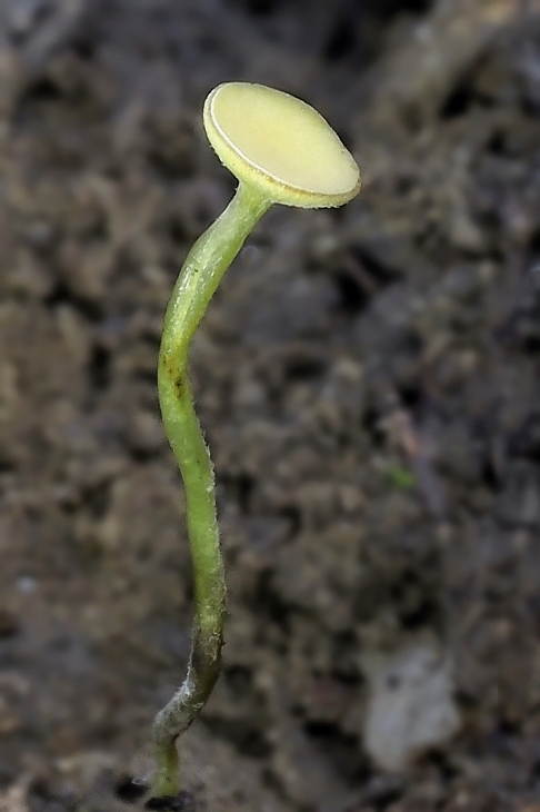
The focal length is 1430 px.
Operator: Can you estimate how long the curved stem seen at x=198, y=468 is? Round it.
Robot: 2 centimeters.
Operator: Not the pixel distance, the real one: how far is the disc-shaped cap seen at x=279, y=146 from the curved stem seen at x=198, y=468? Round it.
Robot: 1 centimeter.
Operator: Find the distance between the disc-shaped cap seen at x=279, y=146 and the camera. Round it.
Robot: 4 centimeters.
